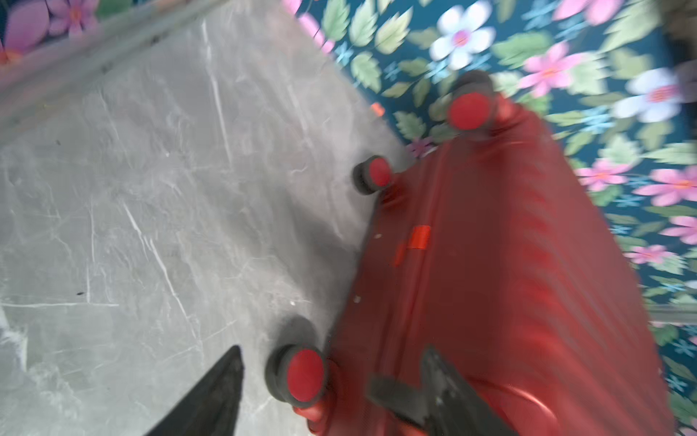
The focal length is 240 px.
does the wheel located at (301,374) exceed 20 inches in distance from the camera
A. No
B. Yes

A

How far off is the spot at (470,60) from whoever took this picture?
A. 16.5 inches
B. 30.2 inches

A

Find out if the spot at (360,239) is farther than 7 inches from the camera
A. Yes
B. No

A

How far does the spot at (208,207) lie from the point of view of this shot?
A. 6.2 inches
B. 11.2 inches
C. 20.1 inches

B

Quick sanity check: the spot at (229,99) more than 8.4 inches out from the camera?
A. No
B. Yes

B

